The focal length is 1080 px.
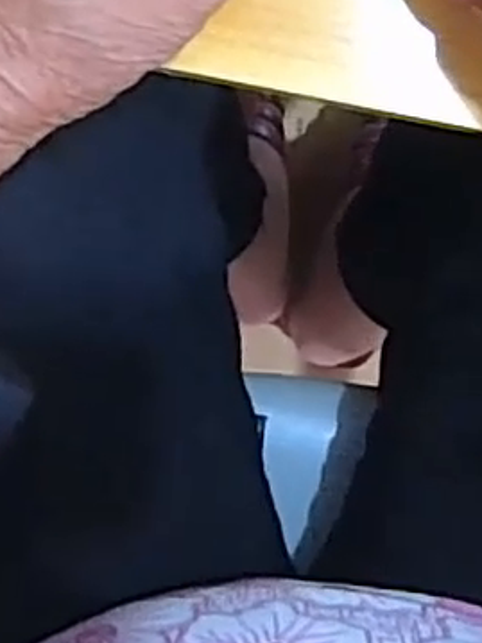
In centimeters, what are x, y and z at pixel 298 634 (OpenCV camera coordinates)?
(1.6, 8.2, 30.3)

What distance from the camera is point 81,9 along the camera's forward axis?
0.255 m

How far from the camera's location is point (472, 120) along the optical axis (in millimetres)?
315

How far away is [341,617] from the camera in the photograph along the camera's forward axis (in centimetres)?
31.3

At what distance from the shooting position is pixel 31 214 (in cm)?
33.3

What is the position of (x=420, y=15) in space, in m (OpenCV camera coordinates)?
(0.054, -0.092, 0.312)

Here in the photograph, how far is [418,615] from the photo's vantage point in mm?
319

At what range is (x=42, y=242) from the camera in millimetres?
337

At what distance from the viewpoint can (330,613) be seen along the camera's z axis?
31.4 cm

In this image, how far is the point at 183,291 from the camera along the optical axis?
1.227 feet

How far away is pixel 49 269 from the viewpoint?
34.0 cm

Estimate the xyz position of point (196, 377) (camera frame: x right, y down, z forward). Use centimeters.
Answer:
(-1.5, 1.8, 38.1)
